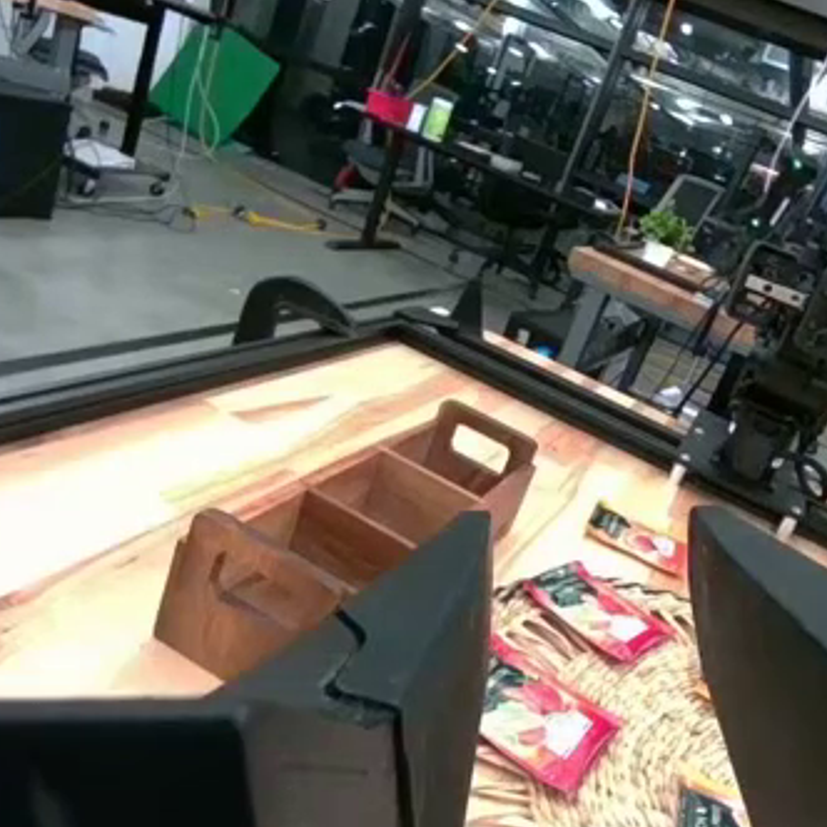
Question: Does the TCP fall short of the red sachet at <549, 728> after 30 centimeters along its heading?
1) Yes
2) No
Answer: 2

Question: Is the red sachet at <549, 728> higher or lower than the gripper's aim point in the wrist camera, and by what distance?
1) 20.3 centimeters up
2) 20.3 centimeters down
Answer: 2

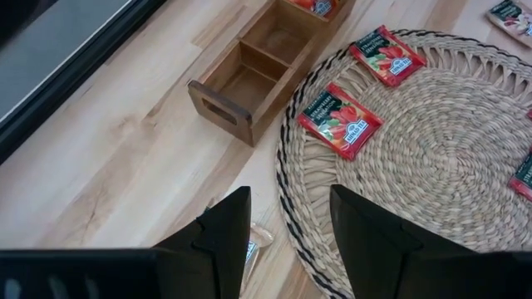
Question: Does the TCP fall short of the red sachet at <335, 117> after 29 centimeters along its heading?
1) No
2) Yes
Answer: 1

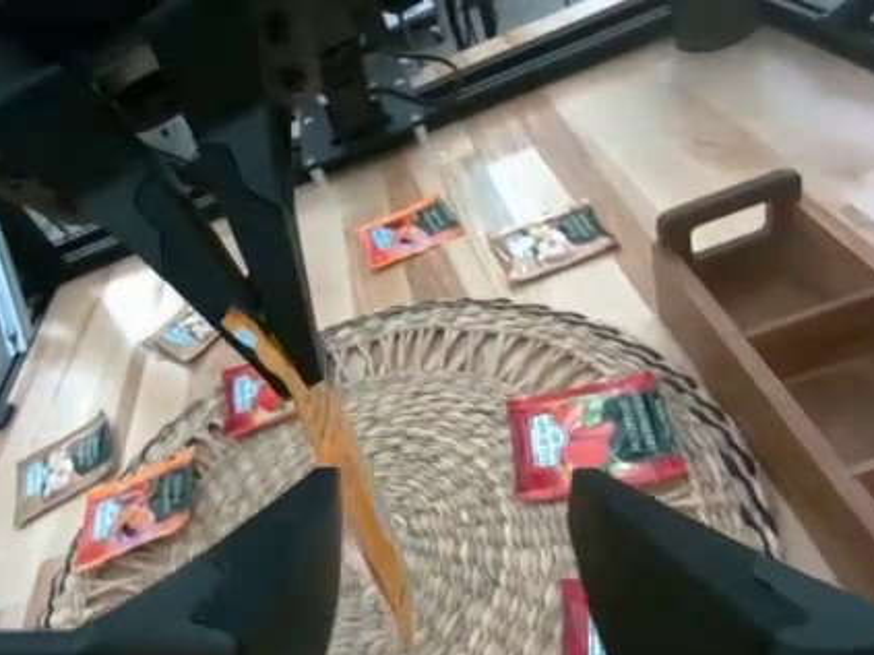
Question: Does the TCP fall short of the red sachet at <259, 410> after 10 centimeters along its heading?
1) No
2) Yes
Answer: 2

